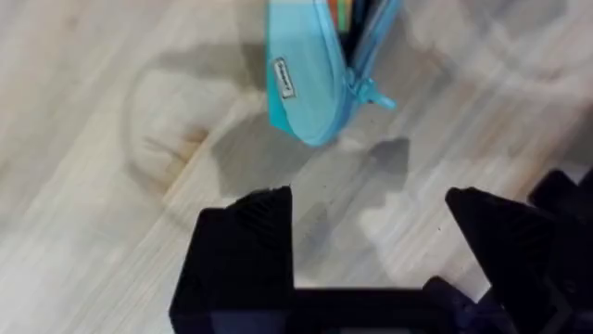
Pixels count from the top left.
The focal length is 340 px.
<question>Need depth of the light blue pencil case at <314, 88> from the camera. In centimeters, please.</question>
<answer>Approximately 25.4 cm</answer>
